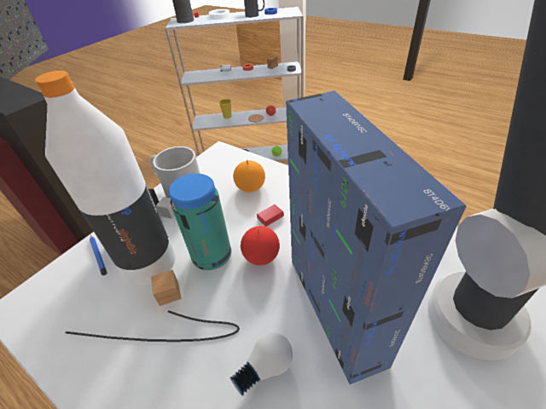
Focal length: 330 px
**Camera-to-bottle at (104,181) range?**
roughly 38.2 centimeters

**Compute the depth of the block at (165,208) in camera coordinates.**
roughly 60.3 centimeters

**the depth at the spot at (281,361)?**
roughly 38.1 centimeters

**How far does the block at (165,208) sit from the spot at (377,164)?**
roughly 44.7 centimeters

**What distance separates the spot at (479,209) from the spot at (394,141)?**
roughly 77.9 centimeters

